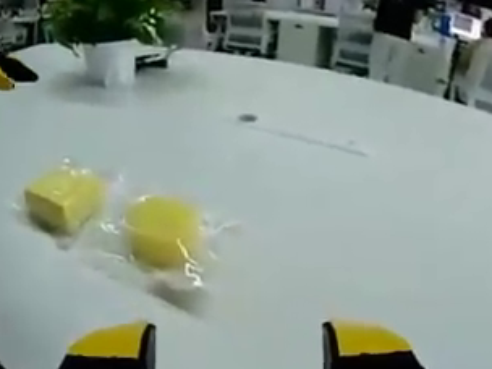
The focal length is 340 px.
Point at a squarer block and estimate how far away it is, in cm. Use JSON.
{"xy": [65, 198], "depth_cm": 36.6}
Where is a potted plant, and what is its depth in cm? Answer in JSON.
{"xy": [110, 12], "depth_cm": 73.9}
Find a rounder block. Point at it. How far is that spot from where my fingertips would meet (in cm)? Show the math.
Where the fingertips would meet: pixel (265, 315), depth ≈ 12.8 cm
Rounder block: pixel (162, 230), depth ≈ 33.1 cm
Forward = object depth − fingertip depth = 33.1 − 12.8 = 20.3 cm
Right of the fingertips ≈ -8.5 cm
Down from the fingertips ≈ -0.1 cm
Straight-line distance = √(forward² + right² + down²) = √(20.3² + (-8.5)² + (-0.1)²) = 22.0 cm
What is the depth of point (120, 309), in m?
0.288
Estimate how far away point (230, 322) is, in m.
0.283
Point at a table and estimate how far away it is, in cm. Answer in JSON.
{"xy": [413, 230], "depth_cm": 39.7}
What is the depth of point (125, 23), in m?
0.769
